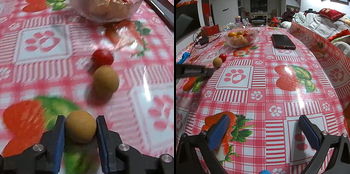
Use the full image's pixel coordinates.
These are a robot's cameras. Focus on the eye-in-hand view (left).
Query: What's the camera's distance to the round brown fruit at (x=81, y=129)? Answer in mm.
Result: Around 99 mm.
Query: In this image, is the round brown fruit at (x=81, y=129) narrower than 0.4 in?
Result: no
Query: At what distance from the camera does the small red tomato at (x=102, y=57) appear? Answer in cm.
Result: Looks like 14.6 cm.
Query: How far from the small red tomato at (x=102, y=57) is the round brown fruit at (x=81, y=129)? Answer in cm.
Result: Around 7.9 cm, point to point.
